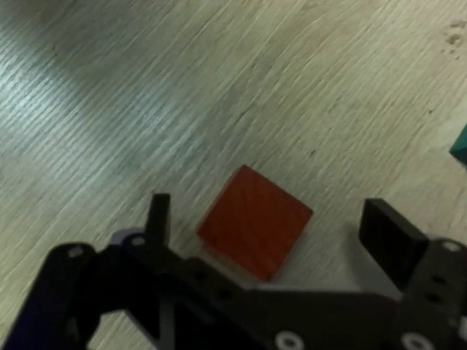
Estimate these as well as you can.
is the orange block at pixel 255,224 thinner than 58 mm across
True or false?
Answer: true
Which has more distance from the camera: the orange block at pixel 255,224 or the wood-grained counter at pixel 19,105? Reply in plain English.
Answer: From the camera's viewpoint, the farther of the wood-grained counter at pixel 19,105 and the orange block at pixel 255,224 is the wood-grained counter.
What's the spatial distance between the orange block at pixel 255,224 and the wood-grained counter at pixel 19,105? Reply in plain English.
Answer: The direct distance between the orange block at pixel 255,224 and the wood-grained counter at pixel 19,105 works out to 5.8 in.
